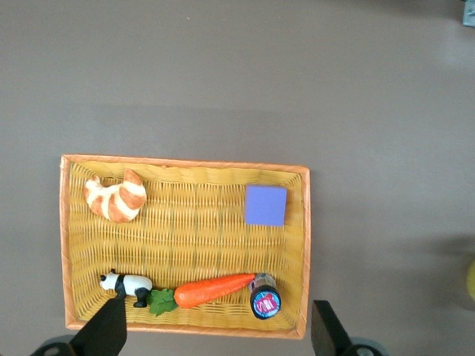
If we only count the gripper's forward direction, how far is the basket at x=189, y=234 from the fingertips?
15.6 in.
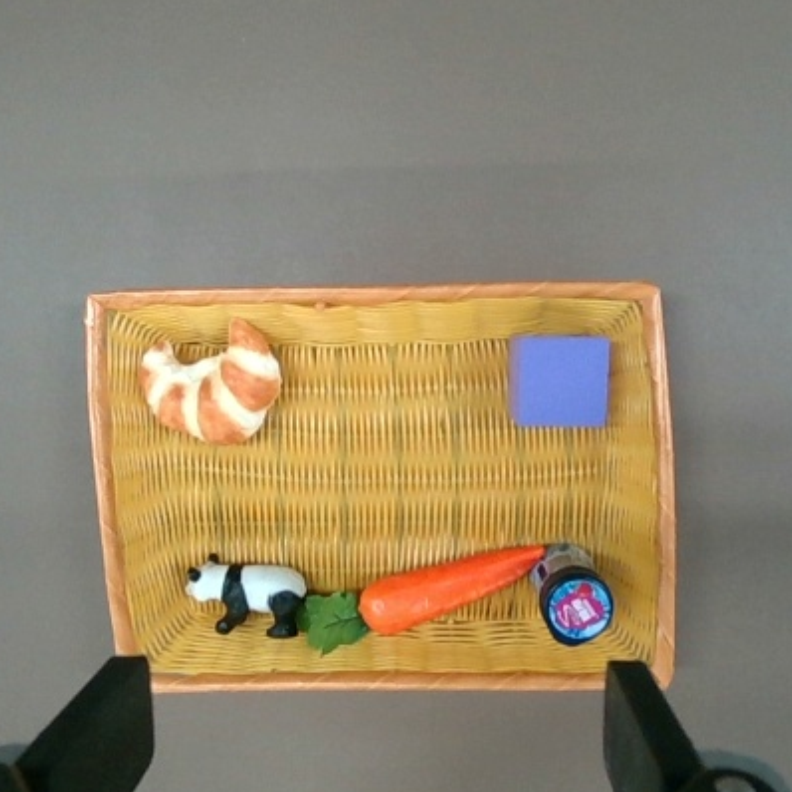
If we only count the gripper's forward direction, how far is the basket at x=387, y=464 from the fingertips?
16.7 in.
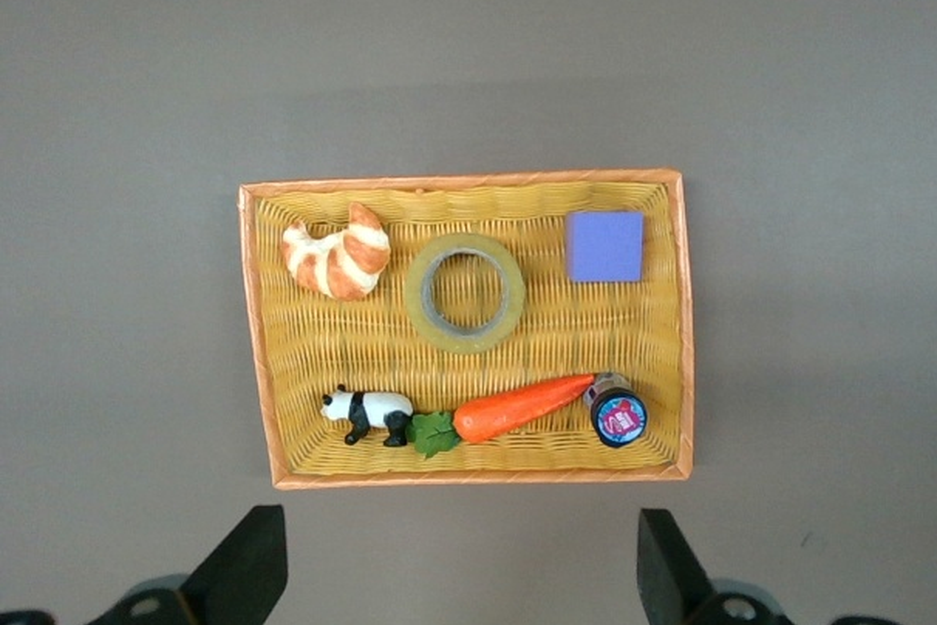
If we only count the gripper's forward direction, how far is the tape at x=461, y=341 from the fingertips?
15.4 in.
